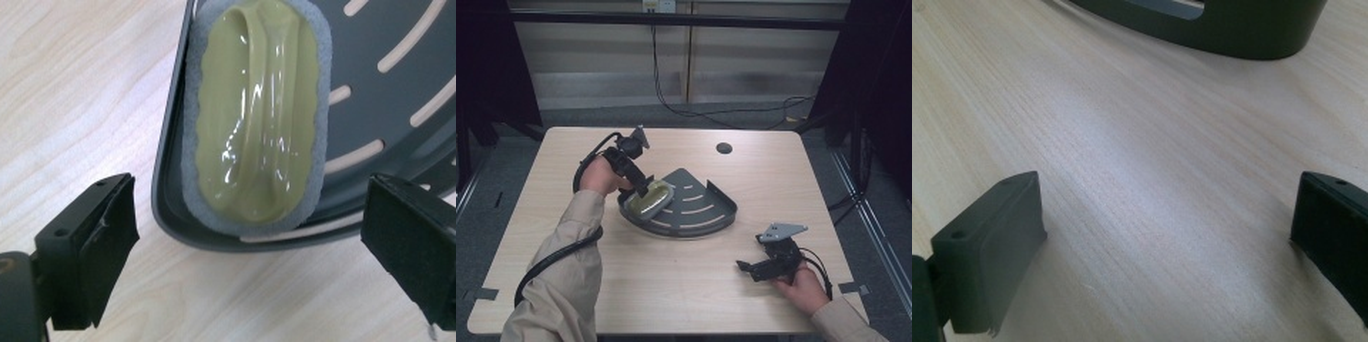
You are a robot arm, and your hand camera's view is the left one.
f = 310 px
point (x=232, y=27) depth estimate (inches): 5.9
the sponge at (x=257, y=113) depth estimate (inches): 5.8
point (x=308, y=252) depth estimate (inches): 7.9
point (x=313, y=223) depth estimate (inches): 7.8
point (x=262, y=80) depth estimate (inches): 5.7
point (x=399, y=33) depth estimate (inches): 7.6
